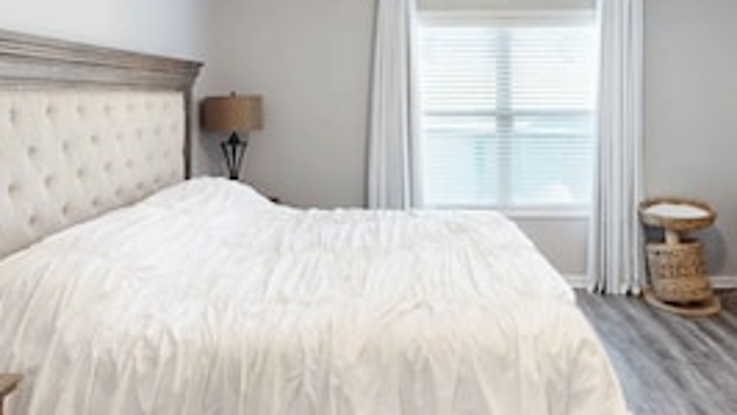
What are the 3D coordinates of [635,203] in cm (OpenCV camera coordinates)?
(185, -5, 439)

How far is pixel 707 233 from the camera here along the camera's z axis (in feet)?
14.8

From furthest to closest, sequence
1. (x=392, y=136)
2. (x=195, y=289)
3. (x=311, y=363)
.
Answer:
(x=392, y=136) → (x=195, y=289) → (x=311, y=363)

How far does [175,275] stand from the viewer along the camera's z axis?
2386 millimetres

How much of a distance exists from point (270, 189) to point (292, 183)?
0.16 meters

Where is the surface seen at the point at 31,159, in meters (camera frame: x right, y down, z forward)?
(-1.17, -0.19, 2.35)

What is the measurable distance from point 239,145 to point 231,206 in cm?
121

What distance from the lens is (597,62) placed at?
4.31 metres

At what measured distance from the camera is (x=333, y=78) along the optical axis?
454cm

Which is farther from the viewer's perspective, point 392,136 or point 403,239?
point 392,136

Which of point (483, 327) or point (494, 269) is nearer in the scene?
point (483, 327)

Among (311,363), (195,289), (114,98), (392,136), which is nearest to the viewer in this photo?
(311,363)

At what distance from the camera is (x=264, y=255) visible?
108 inches

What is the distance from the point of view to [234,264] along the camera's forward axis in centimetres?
261

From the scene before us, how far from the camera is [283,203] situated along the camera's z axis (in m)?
4.68

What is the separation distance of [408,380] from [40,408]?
100cm

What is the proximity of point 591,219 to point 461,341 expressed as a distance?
2936 mm

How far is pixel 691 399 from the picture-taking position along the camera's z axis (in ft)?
9.93

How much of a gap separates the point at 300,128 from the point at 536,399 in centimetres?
315

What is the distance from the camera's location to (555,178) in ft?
15.2

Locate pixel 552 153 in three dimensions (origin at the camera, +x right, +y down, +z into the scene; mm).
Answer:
(1348, -414, 4595)

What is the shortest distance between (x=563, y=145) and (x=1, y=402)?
12.3ft

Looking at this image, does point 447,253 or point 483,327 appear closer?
point 483,327
